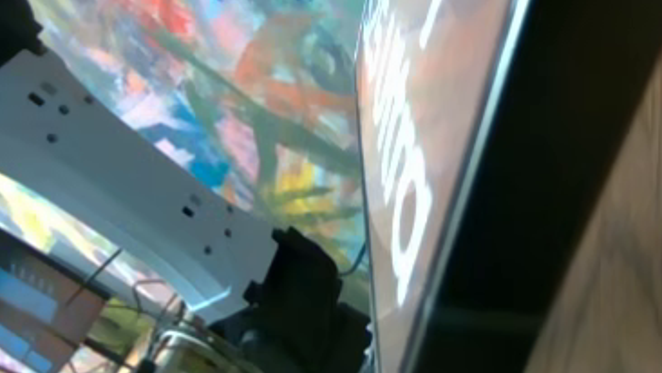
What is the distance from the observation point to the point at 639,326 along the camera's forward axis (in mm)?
306

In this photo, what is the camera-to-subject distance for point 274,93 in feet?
3.805

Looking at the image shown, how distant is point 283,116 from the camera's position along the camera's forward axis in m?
1.200

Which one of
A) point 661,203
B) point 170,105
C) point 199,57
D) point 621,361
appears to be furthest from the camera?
point 170,105

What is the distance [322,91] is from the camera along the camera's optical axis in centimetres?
111.0

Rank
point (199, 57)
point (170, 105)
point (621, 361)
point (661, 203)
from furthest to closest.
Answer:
point (170, 105) > point (199, 57) > point (661, 203) > point (621, 361)

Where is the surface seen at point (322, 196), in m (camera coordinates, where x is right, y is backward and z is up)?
(-0.013, -1.352, -0.021)

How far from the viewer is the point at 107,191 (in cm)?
35.9

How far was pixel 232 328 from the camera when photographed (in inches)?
16.04

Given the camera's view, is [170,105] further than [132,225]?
Yes

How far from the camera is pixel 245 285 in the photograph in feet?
1.315

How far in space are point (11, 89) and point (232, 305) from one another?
0.583 feet

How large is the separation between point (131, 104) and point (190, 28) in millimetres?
300

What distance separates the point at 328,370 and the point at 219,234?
129 millimetres

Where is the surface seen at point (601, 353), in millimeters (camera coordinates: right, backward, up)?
(153, -321, -96)

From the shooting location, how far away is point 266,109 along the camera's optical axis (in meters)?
1.203

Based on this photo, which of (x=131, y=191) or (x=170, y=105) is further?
(x=170, y=105)

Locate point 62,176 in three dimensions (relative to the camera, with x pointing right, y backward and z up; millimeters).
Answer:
(-146, -349, 7)

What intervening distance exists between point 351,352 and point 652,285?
0.730ft

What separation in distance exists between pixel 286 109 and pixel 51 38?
1.633ft

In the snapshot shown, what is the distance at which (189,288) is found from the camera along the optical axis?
1.292ft

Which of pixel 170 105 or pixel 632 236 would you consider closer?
pixel 632 236
